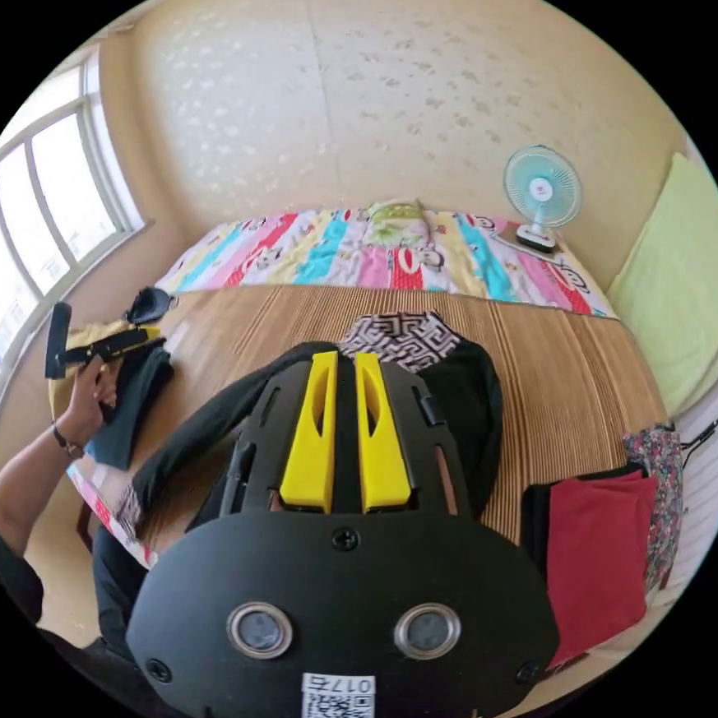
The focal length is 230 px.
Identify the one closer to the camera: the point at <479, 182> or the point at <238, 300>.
the point at <238, 300>
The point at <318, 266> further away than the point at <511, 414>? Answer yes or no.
yes
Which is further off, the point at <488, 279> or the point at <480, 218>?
the point at <480, 218>
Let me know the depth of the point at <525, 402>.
441mm
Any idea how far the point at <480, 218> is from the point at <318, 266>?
991mm
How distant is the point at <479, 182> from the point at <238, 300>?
1333mm
